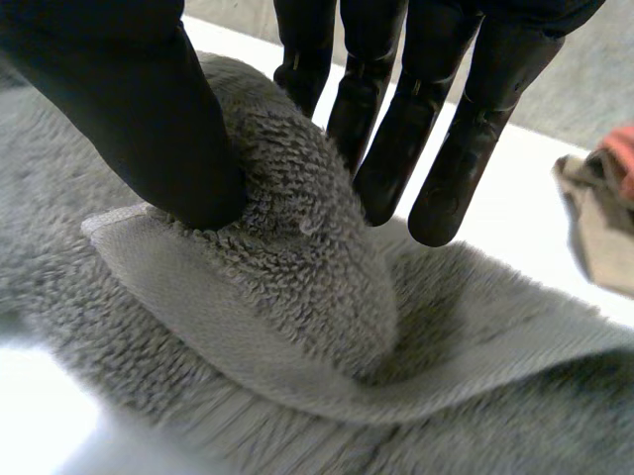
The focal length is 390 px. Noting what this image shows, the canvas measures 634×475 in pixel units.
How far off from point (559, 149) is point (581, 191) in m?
0.23

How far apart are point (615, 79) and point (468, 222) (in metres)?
0.46

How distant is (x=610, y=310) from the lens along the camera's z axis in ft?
0.67

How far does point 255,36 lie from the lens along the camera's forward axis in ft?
2.10

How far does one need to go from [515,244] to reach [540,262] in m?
0.02

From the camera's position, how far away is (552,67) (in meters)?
0.54

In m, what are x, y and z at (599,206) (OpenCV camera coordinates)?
(0.205, -0.020, 0.277)

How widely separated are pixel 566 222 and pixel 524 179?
0.07 meters

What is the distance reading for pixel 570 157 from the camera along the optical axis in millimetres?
370

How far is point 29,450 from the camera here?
0.299 ft

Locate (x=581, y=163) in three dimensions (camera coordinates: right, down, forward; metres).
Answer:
(0.249, -0.066, 0.360)

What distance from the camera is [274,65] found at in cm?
49.6

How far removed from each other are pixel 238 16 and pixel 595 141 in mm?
582

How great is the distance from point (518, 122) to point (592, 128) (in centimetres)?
9.8

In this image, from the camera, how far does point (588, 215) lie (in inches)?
10.43

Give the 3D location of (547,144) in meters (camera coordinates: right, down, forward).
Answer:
(0.315, -0.121, 0.522)

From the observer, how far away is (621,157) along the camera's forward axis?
10.66 inches

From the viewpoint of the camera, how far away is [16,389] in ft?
0.33
